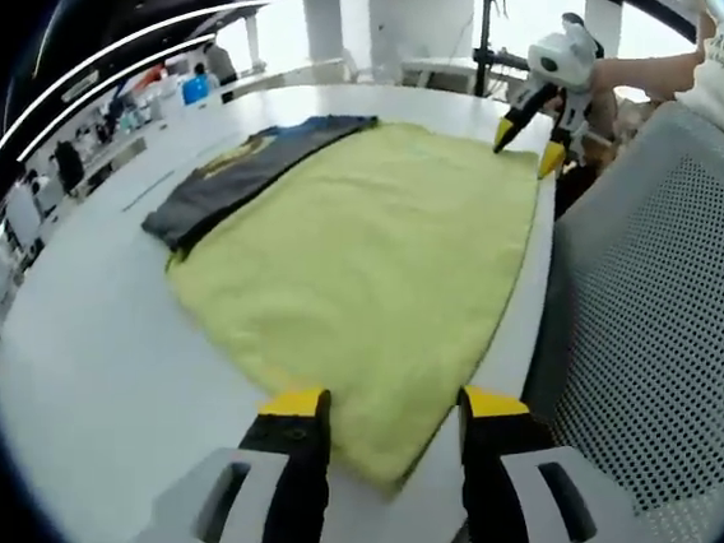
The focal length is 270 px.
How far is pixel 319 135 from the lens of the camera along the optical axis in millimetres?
349

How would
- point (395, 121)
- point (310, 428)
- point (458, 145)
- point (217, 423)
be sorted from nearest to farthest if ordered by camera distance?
1. point (310, 428)
2. point (217, 423)
3. point (458, 145)
4. point (395, 121)

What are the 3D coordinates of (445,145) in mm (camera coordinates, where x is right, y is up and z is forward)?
(102, 160, 305)

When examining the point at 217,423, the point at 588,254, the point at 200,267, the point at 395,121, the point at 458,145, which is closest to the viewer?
the point at 217,423

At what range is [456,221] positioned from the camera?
20.1 centimetres

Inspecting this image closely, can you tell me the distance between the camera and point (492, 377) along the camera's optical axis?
0.118 m

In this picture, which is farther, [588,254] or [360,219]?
[360,219]

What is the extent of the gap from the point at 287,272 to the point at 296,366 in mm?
69

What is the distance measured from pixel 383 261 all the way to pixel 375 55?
5108mm

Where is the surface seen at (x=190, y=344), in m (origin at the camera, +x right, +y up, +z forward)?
(-0.114, -0.047, 0.148)

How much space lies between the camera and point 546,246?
0.177m

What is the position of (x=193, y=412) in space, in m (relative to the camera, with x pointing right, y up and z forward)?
(-0.100, -0.078, 0.118)

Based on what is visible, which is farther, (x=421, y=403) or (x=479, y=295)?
(x=479, y=295)

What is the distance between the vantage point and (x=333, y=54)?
3.214m

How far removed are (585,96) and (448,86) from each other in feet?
8.356

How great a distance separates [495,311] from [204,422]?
0.179 metres

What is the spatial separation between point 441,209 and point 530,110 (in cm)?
21.3

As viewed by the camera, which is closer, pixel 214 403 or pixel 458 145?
pixel 214 403

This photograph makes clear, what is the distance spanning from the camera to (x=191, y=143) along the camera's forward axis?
51.2cm

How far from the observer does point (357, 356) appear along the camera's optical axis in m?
0.135

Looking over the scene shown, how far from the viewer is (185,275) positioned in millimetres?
186

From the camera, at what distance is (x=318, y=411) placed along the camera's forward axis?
3.60 inches

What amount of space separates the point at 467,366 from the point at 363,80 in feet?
12.099
